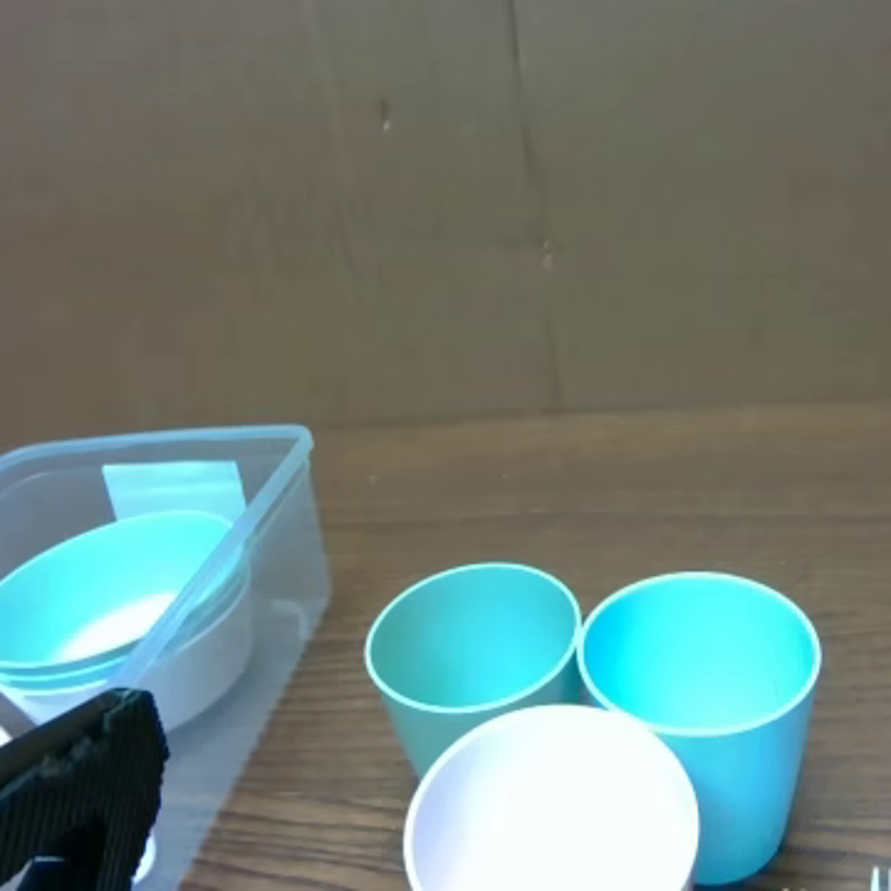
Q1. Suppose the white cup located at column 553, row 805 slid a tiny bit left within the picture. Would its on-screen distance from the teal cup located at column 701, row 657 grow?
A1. Yes.

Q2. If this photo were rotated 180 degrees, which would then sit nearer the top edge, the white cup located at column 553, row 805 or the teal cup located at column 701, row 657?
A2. The white cup.

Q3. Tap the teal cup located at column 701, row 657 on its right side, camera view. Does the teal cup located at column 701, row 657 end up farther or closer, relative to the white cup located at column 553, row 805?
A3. Closer.

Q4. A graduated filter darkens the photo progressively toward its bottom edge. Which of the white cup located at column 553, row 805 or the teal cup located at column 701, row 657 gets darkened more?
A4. The white cup.

